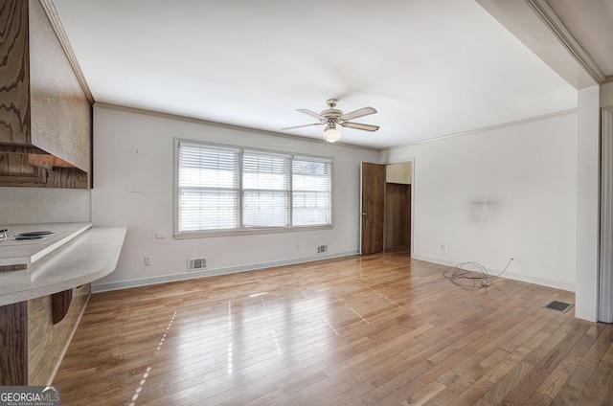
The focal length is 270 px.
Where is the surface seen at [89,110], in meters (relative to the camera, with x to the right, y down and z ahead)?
(-2.75, -1.17, 3.39)

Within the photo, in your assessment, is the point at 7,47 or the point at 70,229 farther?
the point at 70,229

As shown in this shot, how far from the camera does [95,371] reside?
194 cm

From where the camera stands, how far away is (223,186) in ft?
14.5

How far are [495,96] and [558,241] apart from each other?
7.65 feet

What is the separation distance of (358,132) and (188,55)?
10.6 feet

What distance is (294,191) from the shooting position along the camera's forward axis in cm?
523

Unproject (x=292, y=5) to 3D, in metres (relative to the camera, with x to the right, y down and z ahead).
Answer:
(-0.09, -1.28, 1.73)

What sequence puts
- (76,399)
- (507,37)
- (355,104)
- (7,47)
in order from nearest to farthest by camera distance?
1. (7,47)
2. (76,399)
3. (507,37)
4. (355,104)

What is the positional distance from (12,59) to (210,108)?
7.93 feet

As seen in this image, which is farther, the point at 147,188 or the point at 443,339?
the point at 147,188

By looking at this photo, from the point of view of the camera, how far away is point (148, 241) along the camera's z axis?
3840mm

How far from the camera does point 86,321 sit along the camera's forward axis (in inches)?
106

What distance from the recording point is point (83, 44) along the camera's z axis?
7.20ft

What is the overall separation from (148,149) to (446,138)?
5.13m

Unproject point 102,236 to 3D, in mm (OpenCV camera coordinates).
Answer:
(-1972, 330, 2588)

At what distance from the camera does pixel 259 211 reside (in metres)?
4.80

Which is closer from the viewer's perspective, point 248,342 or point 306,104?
point 248,342

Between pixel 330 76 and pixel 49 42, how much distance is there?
7.11 ft

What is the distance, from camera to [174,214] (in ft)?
13.2

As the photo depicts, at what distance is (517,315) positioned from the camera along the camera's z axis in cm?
294

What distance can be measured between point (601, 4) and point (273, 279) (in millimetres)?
4244

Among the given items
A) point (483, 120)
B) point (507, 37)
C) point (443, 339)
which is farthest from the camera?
point (483, 120)
